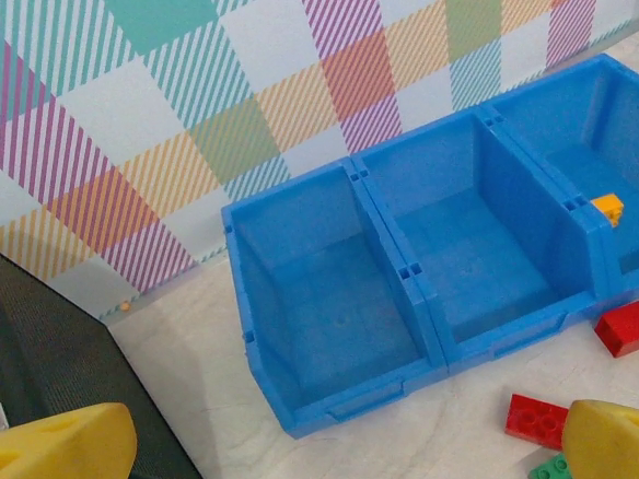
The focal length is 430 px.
Query: How far away from the fingertips is the blue tray at (x=405, y=275)?
a) 284 millimeters b) 130 millimeters
Result: a)
Query: Teleop check — nudging the hand 90 millimeters forward, would it still be short of the black case at (x=65, y=372)?
a) No b) Yes
Result: b)
Query: how much to nudge the hand left or right for the black case at (x=65, y=372)
a) right: 212 millimeters b) left: 212 millimeters
Result: b)
